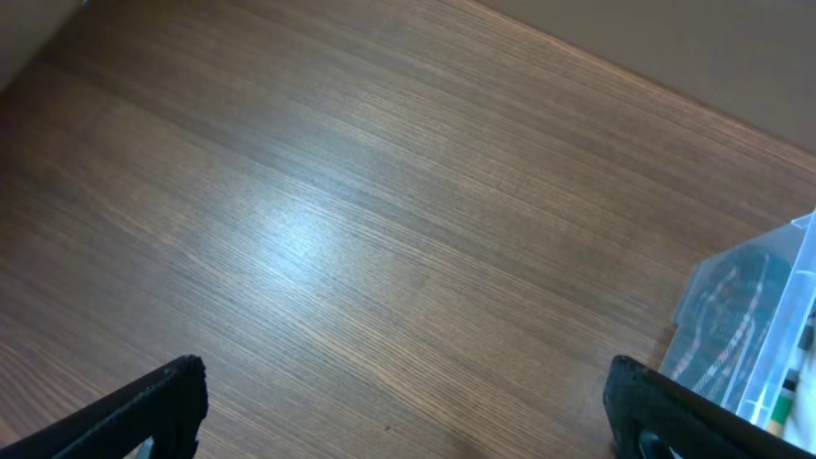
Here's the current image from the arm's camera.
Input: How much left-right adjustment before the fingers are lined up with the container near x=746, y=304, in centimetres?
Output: Right: 22.2 cm
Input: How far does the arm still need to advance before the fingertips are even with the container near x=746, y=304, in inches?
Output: About 5.9 in
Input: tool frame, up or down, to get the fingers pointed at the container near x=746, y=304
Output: Down
